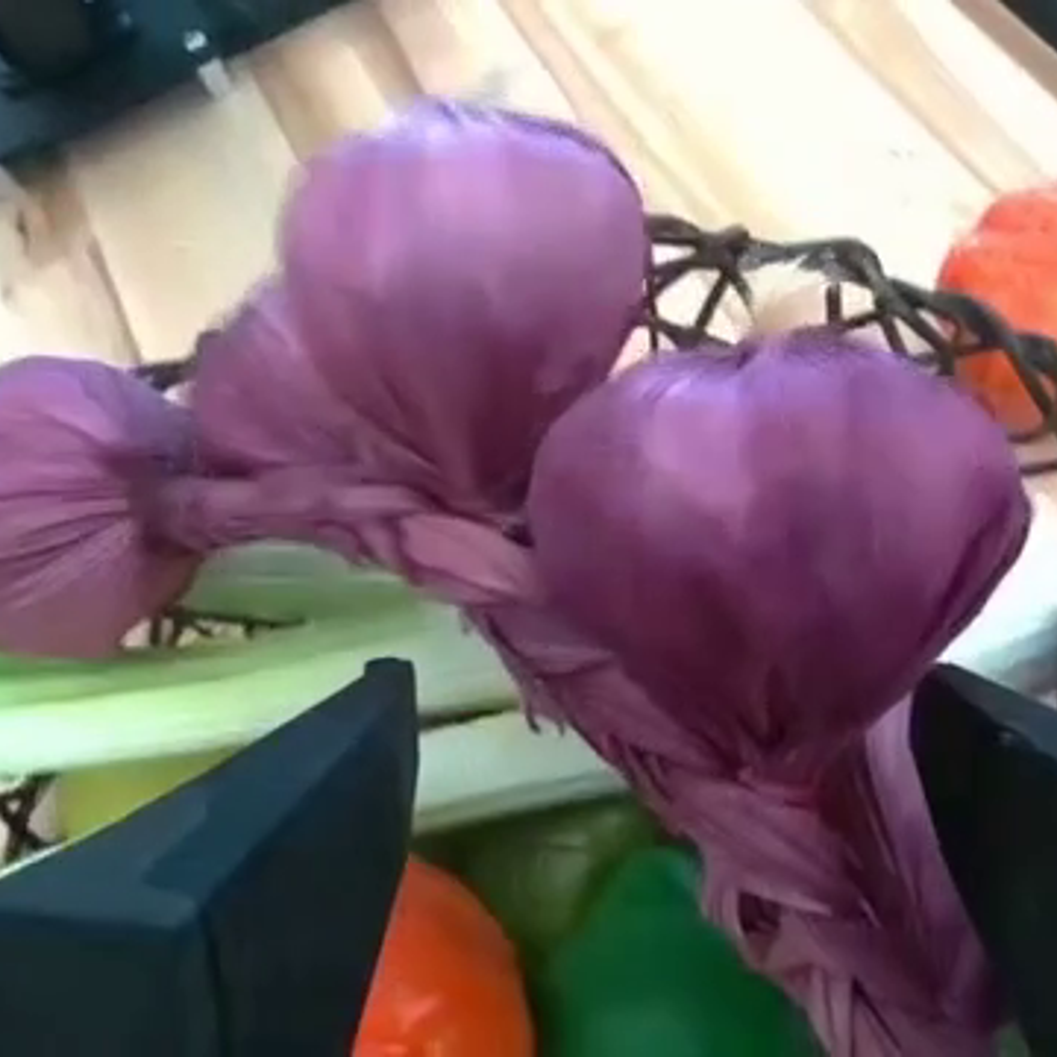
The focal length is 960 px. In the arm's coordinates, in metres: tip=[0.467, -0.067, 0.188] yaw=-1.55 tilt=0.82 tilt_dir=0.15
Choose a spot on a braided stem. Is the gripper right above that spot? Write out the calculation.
Braided stem: pixel (732, 841)
Spot straight below the gripper: (682, 696)
Offset right in the image ≈ 0.005 m
Offset up in the image ≈ -0.014 m
Image right, in the arm's axes = (cos(yaw), sin(yaw)) = (cos(-1.55), sin(-1.55)) = (0.021, -1.000)
Image up, in the arm's axes = (-sin(yaw), cos(yaw)) = (1.000, 0.021)
Move = offset right * image right + offset up * image up = 0.005 * (0.021, -1.000) + (-0.014) * (1.000, 0.021) = (-0.014, -0.005) m
Goal = tip + move = (0.467, -0.067) + (-0.014, -0.005) = (0.453, -0.072) m
Distance to move = sqrt((-0.014)^2 + (-0.005)^2) = 0.015 m
Lined up (within 0.02 m)? 0.015 < 0.02, so yes
